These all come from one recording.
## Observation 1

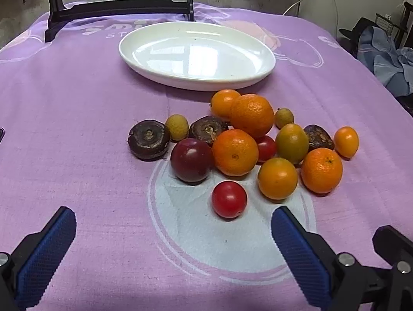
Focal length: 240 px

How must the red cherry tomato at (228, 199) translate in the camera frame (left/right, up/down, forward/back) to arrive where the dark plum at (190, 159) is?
2.9 centimeters to the left, then 3.1 centimeters up, then 2.0 centimeters forward
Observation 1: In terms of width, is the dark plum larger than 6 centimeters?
no
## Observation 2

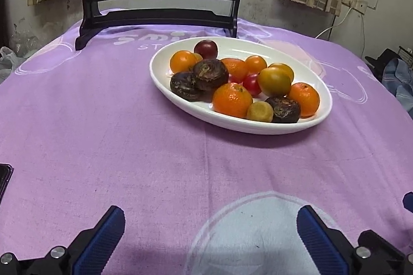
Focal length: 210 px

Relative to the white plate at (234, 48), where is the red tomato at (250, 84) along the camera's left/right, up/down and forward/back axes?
0.6 centimeters to the right, then 10.1 centimeters down, then 9.5 centimeters back
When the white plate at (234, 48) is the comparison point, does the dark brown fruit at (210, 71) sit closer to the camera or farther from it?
closer
